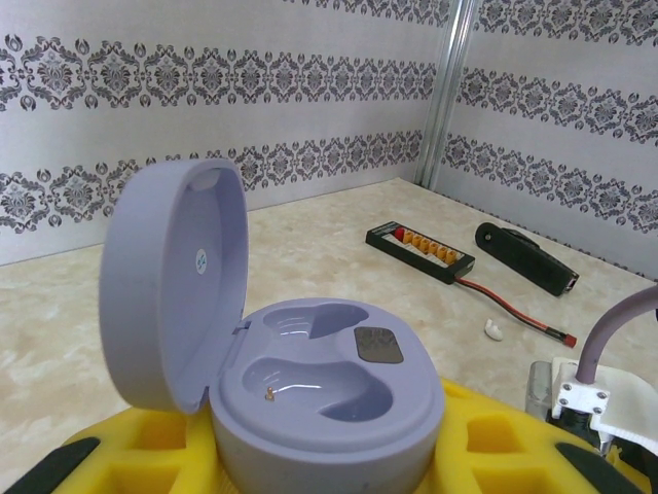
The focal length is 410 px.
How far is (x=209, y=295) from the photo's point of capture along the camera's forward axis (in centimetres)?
9.1

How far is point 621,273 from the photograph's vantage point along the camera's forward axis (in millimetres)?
600

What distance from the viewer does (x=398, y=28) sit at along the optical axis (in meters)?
0.711

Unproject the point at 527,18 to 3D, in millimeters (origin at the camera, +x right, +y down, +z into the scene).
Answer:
(364, -411, 707)

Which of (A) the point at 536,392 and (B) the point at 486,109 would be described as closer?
(A) the point at 536,392

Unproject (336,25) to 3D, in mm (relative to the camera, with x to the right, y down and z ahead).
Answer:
(23, -351, 626)

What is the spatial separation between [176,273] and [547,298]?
0.548 metres

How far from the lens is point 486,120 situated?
2.657ft

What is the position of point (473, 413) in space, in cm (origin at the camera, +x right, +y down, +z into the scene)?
(2.6, 2.8, 6.9)

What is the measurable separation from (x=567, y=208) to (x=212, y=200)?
80.5 cm

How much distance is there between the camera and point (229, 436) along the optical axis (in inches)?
2.27

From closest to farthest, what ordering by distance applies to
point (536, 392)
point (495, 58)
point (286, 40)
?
point (536, 392), point (286, 40), point (495, 58)

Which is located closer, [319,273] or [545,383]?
[545,383]

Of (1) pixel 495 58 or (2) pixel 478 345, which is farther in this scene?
(1) pixel 495 58

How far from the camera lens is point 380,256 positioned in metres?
0.570

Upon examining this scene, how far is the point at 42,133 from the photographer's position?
434 millimetres

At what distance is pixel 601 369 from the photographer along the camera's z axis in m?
0.223

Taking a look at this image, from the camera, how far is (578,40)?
2.165 feet

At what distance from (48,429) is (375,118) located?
2.246 feet

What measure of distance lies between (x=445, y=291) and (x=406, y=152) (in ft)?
1.497

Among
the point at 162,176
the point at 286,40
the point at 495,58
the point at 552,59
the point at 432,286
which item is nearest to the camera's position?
the point at 162,176

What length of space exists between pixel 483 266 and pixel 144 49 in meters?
0.520

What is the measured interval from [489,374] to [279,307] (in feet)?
1.152
